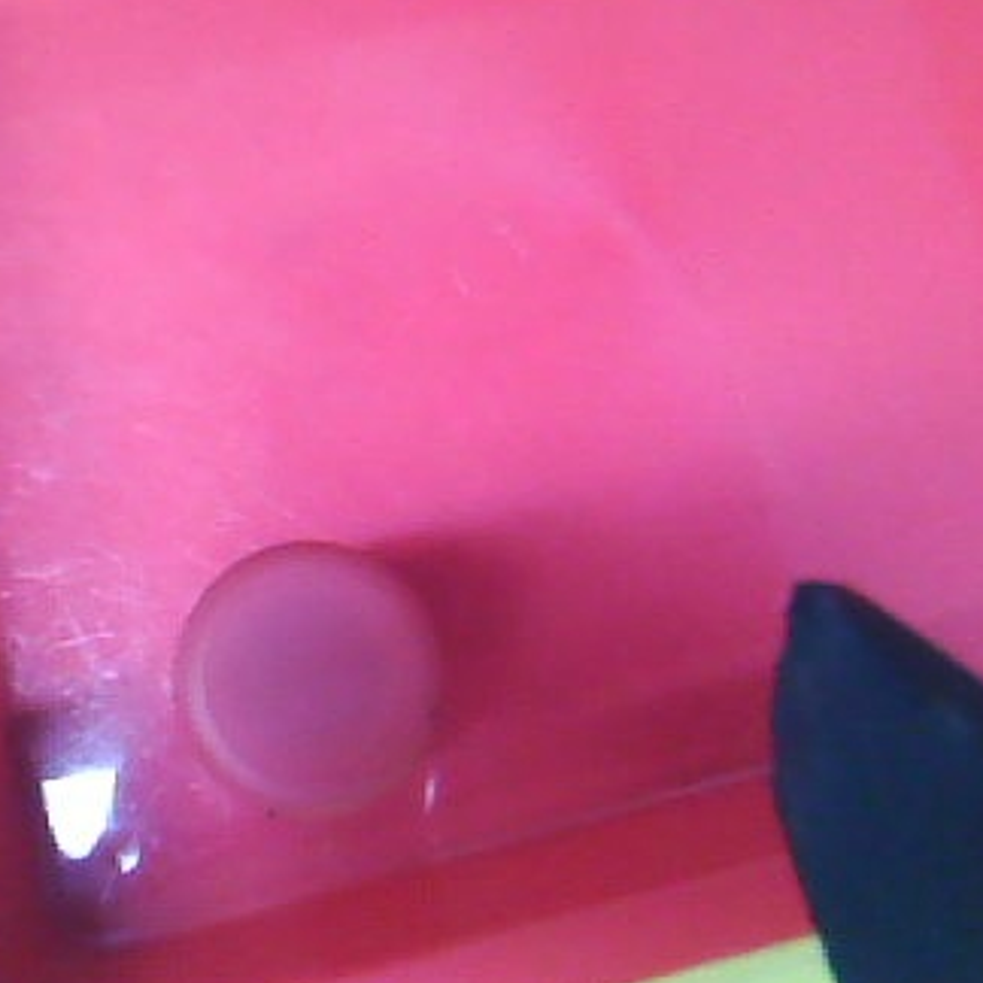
Q: Would a 0.5 m advance of the TCP along its approach vector fall short of the red tray at 647,186? (yes/no)
A: no
Q: do i go right to grab the red tray at 647,186? (yes/no)
A: yes
